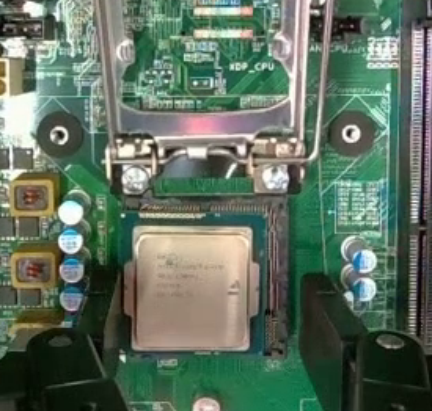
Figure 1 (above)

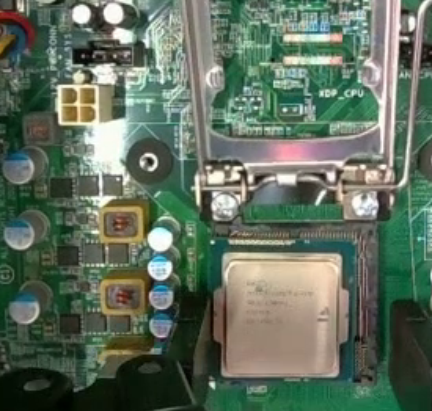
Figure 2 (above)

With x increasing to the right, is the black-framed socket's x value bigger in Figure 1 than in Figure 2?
no
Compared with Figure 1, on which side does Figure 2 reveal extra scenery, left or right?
left
